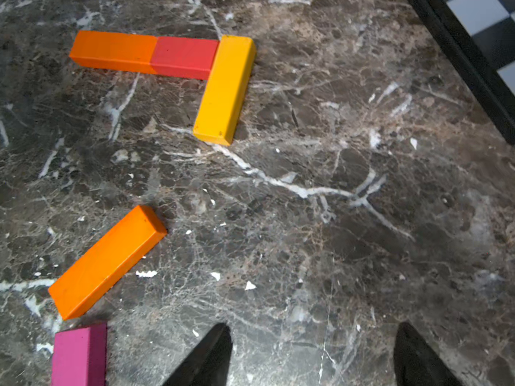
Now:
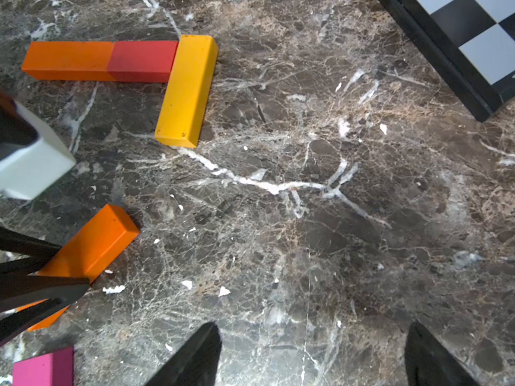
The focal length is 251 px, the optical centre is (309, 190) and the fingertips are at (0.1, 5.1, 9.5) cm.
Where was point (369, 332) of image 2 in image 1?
[387, 339]
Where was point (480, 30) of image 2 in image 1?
out of view
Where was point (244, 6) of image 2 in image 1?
[284, 10]
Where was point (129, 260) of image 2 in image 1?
[162, 248]
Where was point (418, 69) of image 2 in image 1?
[452, 87]
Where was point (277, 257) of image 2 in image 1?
[302, 258]
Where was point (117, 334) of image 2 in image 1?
[147, 316]
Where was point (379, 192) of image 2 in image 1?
[405, 205]
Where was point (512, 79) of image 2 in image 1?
out of view
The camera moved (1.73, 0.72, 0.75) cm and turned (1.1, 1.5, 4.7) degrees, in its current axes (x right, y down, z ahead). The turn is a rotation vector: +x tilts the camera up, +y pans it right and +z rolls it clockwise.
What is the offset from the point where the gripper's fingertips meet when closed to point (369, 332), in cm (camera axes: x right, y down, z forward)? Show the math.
Same point in image 1: (387, 339)
Lens distortion: small
Without the rotation = (387, 339) rotated by (-1.1, -1.5, -4.7) degrees = (393, 338)
Shift in x = 393 - 369 = 24 px
Pixels from centre = 393 - 309 = 84 px
Depth = (focal length × move right - pixels from centre × move ahead) / shift = (251 × 1.73 - 84 × 0.75) / 24 = (434.23 - 63) / 24 = 371.23 / 24 = 15.5 cm
Right of the camera ≈ 3.7 cm
Down from the camera ≈ 8.2 cm
From the fingertips = (right, down, depth) - fingertips = (3.7, 8.2, 15.5) - (0.1, 5.1, 9.5) = (3.6, 3.1, 6.0) cm
Between the fingers? no
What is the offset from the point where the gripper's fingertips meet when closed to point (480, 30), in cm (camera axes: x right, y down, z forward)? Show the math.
Same point in image 1: out of view, so can't triangulate
Estimated depth ≈ 17.3 cm
Right of the camera ≈ 11.8 cm
Down from the camera ≈ -10.3 cm
From the fingertips = (right, down, depth) - fingertips = (11.8, -10.3, 17.3) - (0.1, 5.1, 9.5) = (11.7, -15.4, 7.8) cm
Between the fingers? no
